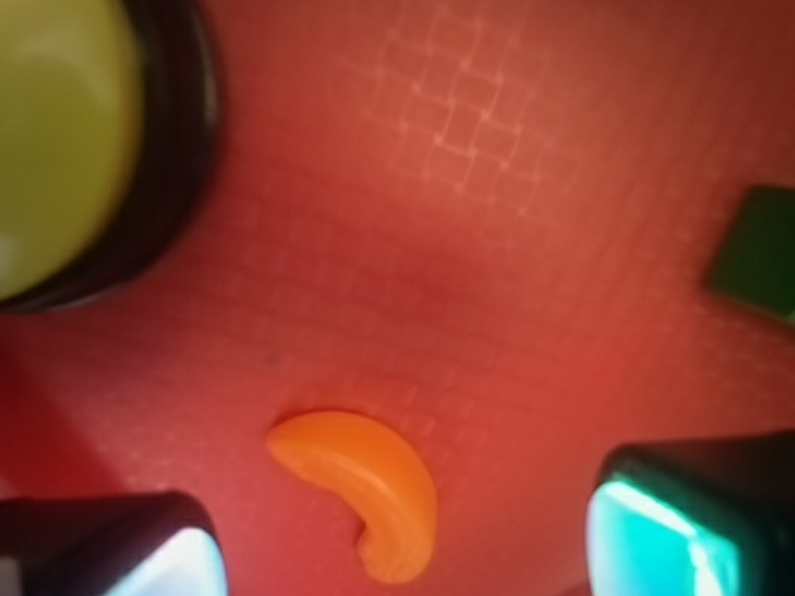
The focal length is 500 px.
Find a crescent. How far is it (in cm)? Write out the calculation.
Location: (365, 489)
Edges: (309, 411), (431, 560)
Size in pixels = √((431 − 309)² + (560 − 411)²) = 193 px
Real size ≈ 5.7 cm
Distance from the camera = focal length × real size ÷ size in pixels = 500 × 5.7 ÷ 193 = 14.8 cm
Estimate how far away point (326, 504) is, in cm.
15.4
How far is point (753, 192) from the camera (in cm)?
13.9
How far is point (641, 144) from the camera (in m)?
0.132
